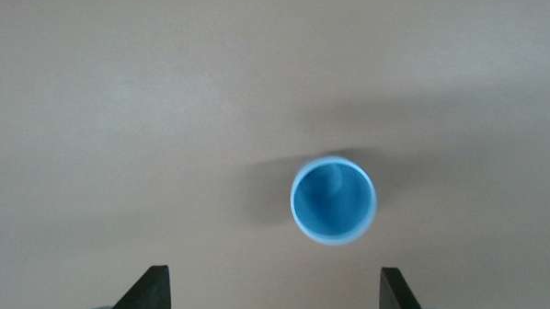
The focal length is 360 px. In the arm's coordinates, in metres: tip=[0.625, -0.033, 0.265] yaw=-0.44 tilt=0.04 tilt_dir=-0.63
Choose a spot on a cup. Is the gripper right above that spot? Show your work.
Cup: at (332, 193)
Spot straight below the gripper: (280, 185)
Gap right in the picture ≈ 0.061 m
Gap up in the picture ≈ -0.010 m
Picture right, in the arm's axes = (cos(yaw), sin(yaw)) = (cos(-0.44), sin(-0.44)) = (0.905, -0.426)
Picture up, in the arm's axes = (-sin(yaw), cos(yaw)) = (0.426, 0.905)
Move = gap right × picture right + gap up × picture up = 0.061 × (0.905, -0.426) + (-0.010) × (0.426, 0.905) = (0.051, -0.035) m
Goal = tip + move = (0.625, -0.033) + (0.051, -0.035) = (0.676, -0.068) m
Distance to move = √(0.051² + (-0.035)²) = 0.062 m
Lined up (within 0.02 m)? 0.062 ≥ 0.02, so no
